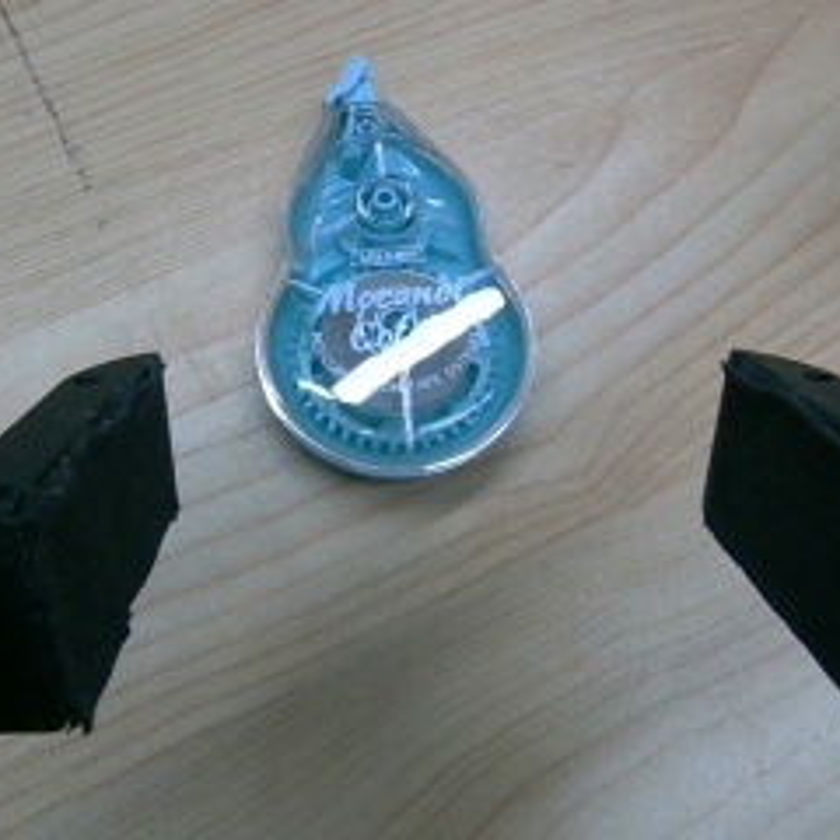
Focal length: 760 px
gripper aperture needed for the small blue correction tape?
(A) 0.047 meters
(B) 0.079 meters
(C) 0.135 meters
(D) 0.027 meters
(A) 0.047 meters
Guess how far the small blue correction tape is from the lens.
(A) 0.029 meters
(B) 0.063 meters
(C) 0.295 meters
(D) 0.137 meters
(D) 0.137 meters
